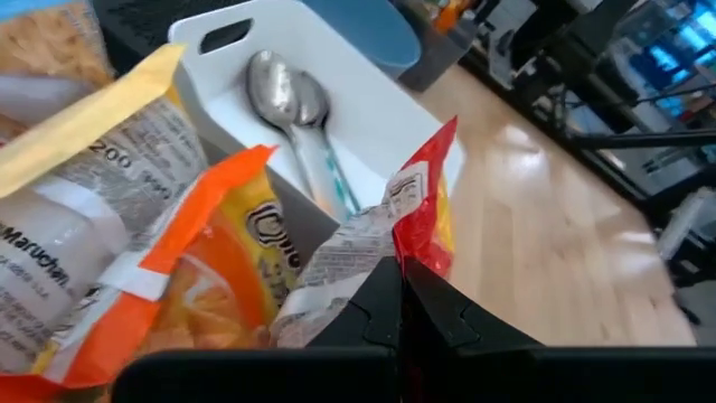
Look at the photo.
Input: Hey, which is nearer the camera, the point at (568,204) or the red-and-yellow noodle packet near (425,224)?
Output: the red-and-yellow noodle packet near (425,224)
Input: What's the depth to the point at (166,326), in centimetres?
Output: The point at (166,326) sits about 10.4 cm away.
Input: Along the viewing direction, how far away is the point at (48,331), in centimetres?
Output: Depth: 9.1 cm.
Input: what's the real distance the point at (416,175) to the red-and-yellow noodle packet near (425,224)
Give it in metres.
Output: roughly 0.021 m
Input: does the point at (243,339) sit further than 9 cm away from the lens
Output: Yes.
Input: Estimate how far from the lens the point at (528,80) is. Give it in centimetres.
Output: About 64.2 cm from the camera.
